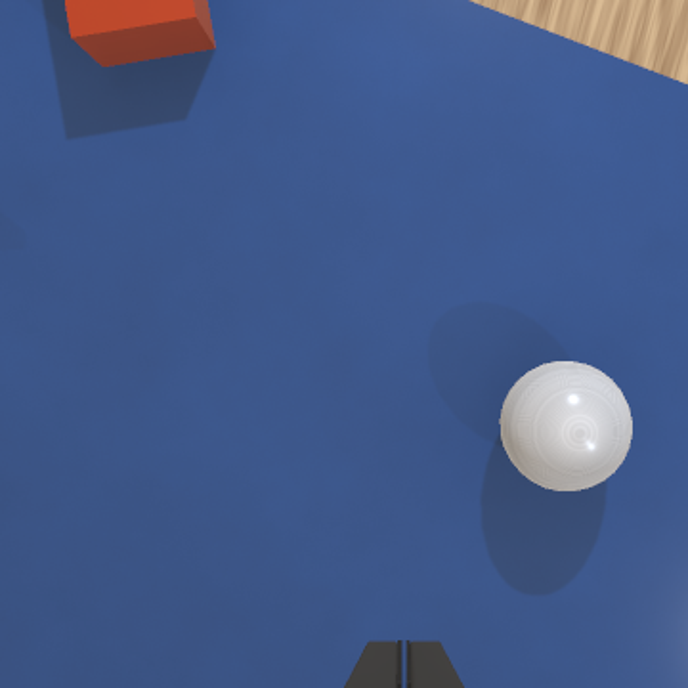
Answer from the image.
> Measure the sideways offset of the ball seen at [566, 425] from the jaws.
50 millimetres to the right.
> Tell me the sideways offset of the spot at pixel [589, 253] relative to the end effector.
67 millimetres to the right.
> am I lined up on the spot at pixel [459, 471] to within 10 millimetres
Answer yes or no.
No.
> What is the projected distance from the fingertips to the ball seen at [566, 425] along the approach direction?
Around 82 millimetres.
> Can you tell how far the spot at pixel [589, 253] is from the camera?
Around 276 millimetres.
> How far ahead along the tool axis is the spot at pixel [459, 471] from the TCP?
Around 124 millimetres.
